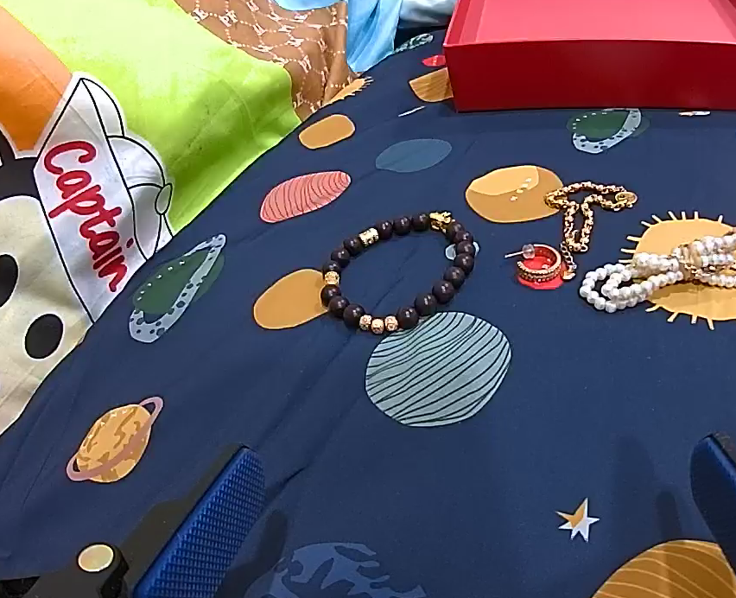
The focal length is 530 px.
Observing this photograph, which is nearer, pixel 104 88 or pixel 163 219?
pixel 104 88

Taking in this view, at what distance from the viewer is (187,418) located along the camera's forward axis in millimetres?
176

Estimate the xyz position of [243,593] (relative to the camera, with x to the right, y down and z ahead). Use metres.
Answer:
(-0.037, 0.078, 0.125)

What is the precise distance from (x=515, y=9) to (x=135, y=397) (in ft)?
1.329

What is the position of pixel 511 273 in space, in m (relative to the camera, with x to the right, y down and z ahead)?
(0.053, -0.010, 0.193)

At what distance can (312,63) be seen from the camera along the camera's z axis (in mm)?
393

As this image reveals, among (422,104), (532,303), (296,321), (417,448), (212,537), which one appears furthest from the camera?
(422,104)

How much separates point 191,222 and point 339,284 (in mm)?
122

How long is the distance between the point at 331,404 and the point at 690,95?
0.263m

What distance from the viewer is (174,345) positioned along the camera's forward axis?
20.6 centimetres

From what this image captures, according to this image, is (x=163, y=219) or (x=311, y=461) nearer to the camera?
(x=311, y=461)

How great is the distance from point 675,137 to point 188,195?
0.279 metres

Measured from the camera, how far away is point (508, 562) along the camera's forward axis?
116 millimetres

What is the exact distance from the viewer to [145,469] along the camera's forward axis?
0.536ft

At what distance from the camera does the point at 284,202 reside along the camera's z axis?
27.4cm

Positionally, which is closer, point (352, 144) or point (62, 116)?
point (62, 116)

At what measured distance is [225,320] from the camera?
210mm

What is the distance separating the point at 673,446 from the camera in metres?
0.125

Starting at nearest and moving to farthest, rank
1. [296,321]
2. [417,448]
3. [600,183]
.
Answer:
[417,448], [296,321], [600,183]

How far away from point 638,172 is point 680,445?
0.483 feet

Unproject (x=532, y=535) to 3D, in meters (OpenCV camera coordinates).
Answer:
(0.039, 0.060, 0.119)

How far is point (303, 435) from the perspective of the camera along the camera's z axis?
160mm

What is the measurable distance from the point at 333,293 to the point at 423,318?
0.037 m
